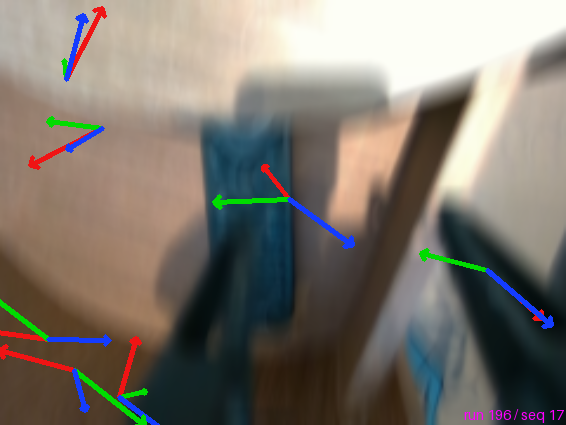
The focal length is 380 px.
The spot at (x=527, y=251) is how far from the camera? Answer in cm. About 67.1cm
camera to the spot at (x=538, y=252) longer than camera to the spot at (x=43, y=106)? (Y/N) Y
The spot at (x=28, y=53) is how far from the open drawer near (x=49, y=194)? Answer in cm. About 14.7cm
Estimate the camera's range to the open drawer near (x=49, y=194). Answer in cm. About 24.5cm
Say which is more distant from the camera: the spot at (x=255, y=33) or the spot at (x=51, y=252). The spot at (x=51, y=252)
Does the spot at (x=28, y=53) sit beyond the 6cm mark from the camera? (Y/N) Y
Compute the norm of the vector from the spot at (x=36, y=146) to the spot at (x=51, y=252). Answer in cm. About 7.1cm
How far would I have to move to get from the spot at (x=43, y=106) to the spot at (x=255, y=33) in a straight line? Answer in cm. About 18.8cm
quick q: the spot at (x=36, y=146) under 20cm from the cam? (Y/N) N
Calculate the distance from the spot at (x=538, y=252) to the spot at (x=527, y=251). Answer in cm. About 1.9cm
